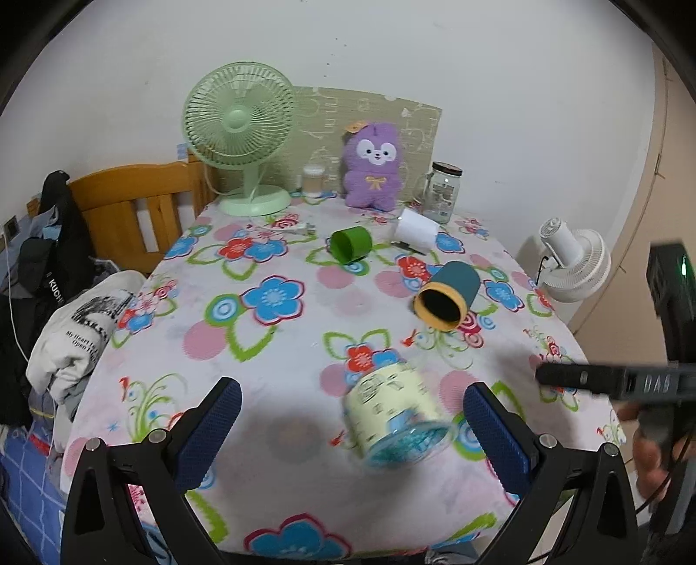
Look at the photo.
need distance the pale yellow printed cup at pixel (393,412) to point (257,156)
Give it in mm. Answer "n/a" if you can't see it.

About 482 mm

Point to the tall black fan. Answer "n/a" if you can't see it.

n/a

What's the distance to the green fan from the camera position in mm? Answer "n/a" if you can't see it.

About 380 mm

